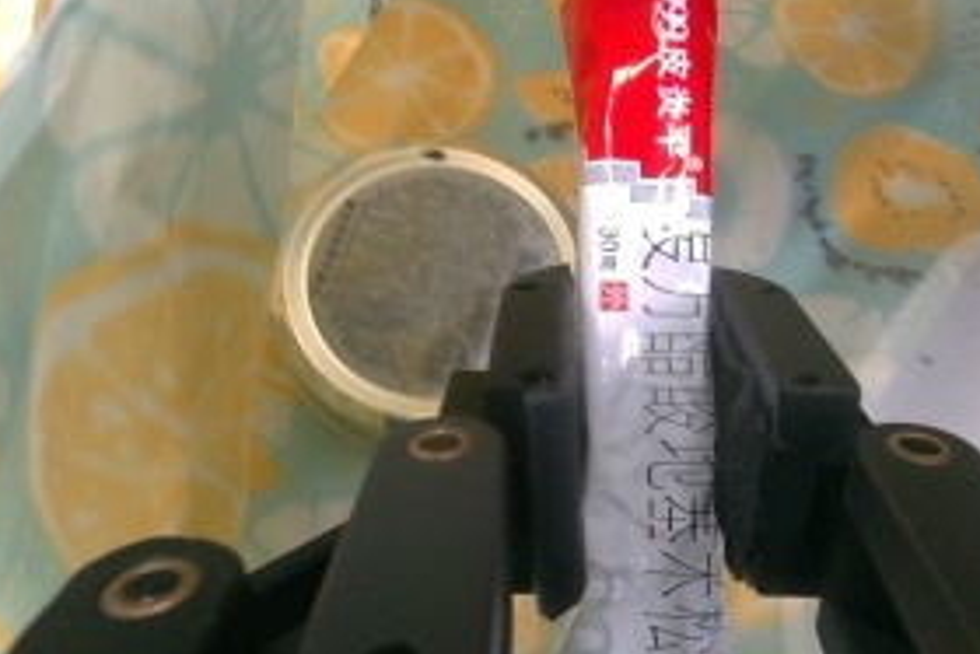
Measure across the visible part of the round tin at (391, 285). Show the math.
Actual size: about 6.0 cm
Opposite edges: (314, 372), (498, 166)
Apparent size = sqrt((498 - 314)^2 + (372 - 166)^2) = 276 px
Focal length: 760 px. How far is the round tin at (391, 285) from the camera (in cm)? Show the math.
Distance = focal length * actual size / apparent size = 760 * 6.0 / 276 = 16.5 cm
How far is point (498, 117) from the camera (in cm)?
19.8
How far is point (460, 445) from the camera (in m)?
0.08
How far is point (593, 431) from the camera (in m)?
0.09
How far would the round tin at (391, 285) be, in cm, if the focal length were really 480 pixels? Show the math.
Distance = focal length * actual size / apparent size = 480 * 6.0 / 276 = 10.4 cm
